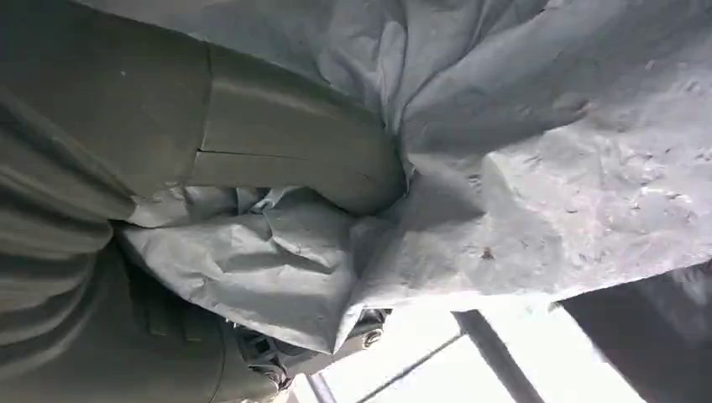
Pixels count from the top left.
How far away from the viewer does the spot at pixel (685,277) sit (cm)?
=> About 24 cm.
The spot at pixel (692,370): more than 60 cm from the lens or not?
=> No.
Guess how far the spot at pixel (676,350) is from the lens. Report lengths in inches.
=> About 10 in.
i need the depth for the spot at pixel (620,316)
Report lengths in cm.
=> About 26 cm.
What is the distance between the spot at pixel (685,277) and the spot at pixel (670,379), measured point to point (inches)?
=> About 3 in.
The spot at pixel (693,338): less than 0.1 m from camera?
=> No.
